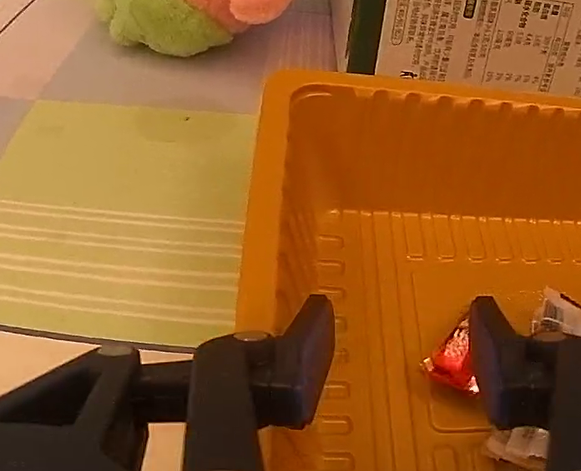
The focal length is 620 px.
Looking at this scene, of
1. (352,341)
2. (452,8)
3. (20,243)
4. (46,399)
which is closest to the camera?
(46,399)

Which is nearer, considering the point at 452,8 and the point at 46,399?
the point at 46,399

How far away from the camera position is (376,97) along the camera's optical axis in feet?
0.926

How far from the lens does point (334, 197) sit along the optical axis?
31.3 centimetres

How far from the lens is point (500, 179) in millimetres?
305

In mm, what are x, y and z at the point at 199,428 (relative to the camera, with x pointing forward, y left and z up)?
(78, 12, -25)

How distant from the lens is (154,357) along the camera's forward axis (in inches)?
10.03

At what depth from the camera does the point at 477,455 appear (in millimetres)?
226

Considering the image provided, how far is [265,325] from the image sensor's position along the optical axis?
0.620ft

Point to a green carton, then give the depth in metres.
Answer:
(506, 22), 0.335 metres

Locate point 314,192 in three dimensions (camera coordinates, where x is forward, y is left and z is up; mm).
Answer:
(302, -11, 21)

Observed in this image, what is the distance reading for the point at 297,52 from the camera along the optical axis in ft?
1.474

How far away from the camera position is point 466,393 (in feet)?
0.797

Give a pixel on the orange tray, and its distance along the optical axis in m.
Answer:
[506, 148], 0.295 m

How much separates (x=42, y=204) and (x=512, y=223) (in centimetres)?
25.0

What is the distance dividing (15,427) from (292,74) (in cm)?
23.5

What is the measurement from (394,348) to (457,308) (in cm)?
4.0

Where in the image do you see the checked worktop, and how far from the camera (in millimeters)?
(4, 173), 326 millimeters

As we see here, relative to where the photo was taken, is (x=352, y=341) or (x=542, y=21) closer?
(x=352, y=341)

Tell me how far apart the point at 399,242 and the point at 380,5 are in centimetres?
13.6
